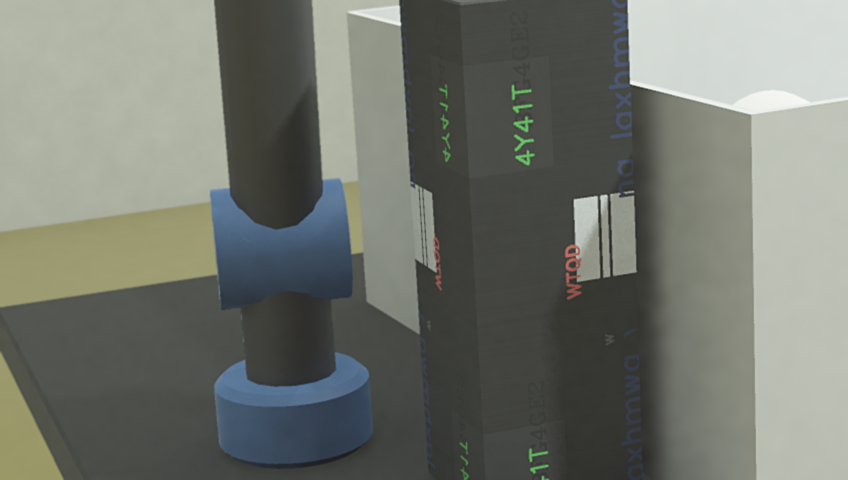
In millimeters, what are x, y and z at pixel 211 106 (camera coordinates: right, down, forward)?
(-512, -322, 4365)

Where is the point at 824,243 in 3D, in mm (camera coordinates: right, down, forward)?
(152, 1, 689)

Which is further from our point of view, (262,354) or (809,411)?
(262,354)

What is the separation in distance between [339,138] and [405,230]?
353.0 cm

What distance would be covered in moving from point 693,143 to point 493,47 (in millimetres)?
87

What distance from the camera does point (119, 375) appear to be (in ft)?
3.134

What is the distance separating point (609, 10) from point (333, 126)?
3807mm

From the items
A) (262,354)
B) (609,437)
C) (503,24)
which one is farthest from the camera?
(262,354)

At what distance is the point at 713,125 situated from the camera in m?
0.688

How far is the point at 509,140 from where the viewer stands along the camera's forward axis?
0.699 m

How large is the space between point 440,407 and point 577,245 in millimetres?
100

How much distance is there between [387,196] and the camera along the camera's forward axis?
100.5 centimetres

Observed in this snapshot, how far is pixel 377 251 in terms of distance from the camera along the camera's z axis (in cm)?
103.3

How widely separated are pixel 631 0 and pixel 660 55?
0.040m

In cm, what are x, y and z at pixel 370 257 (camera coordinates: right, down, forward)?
(-3.1, 1.0, 104.4)

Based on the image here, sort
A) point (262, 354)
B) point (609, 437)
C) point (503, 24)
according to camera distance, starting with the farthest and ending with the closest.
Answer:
point (262, 354)
point (609, 437)
point (503, 24)

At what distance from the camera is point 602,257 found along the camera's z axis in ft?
2.375

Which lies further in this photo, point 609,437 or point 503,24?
point 609,437

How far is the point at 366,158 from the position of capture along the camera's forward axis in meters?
1.026

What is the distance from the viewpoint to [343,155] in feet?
14.822

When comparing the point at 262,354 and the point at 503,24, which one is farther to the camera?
the point at 262,354

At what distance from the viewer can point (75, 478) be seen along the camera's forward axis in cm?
84.7
